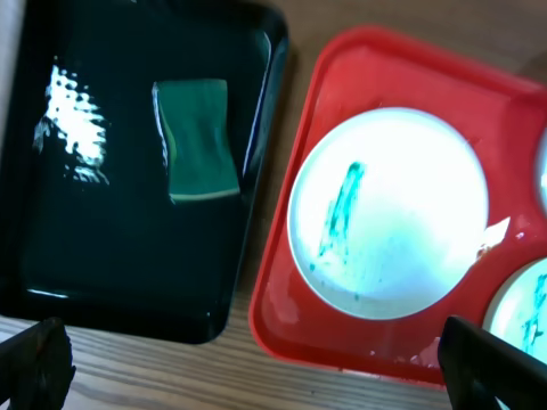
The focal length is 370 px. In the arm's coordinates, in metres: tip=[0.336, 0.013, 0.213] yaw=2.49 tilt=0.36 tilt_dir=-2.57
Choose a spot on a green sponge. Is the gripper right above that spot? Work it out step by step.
Green sponge: pixel (190, 101)
Spot straight below the gripper: (222, 213)
Gap right in the picture ≈ -0.025 m
Gap up in the picture ≈ 0.088 m
Picture right, in the arm's axes = (cos(yaw), sin(yaw)) = (cos(2.49), sin(2.49)) = (-0.795, 0.606)
Picture up, in the arm's axes = (-sin(yaw), cos(yaw)) = (-0.606, -0.795)
Move = gap right * picture right + gap up * picture up = -0.025 * (-0.795, 0.606) + 0.088 * (-0.606, -0.795) = (-0.033, -0.085) m
New position = tip + move = (0.336, 0.013) + (-0.033, -0.085) = (0.303, -0.072) m
Length of the move = sqrt((-0.033)^2 + (-0.085)^2) = 0.091 m
Lined up (within 0.02 m)? 0.091 >= 0.02, so no
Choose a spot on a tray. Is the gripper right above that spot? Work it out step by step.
Tray: pixel (381, 70)
Spot straight below the gripper: (222, 213)
Gap right in the picture ≈ 0.137 m
Gap up in the picture ≈ 0.124 m
Picture right, in the arm's axes = (cos(yaw), sin(yaw)) = (cos(2.49), sin(2.49)) = (-0.795, 0.606)
Picture up, in the arm's axes = (-sin(yaw), cos(yaw)) = (-0.606, -0.795)
Move = gap right * picture right + gap up * picture up = 0.137 * (-0.795, 0.606) + 0.124 * (-0.606, -0.795) = (-0.184, -0.016) m
New position = tip + move = (0.336, 0.013) + (-0.184, -0.016) = (0.152, -0.003) m
Length of the move = sqrt((-0.184)^2 + (-0.016)^2) = 0.185 m
Lined up (within 0.02 m)? 0.185 >= 0.02, so no
